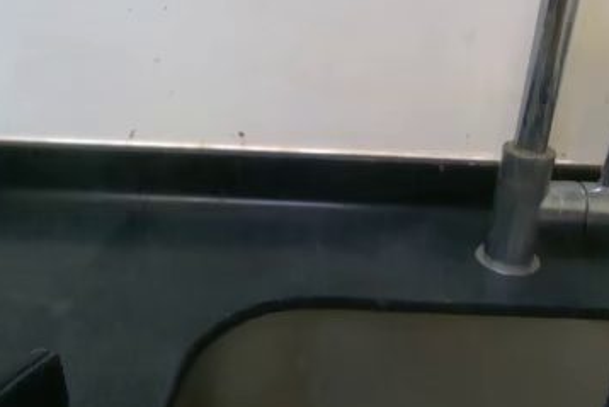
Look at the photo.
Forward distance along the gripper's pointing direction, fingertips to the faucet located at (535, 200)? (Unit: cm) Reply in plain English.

About 27.5 cm along the axis.

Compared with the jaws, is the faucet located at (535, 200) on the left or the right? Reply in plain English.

I'm going with right.

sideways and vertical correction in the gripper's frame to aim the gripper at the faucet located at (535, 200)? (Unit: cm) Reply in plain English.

It's 13.2 cm to the right and 11.4 cm down in the gripper's frame.

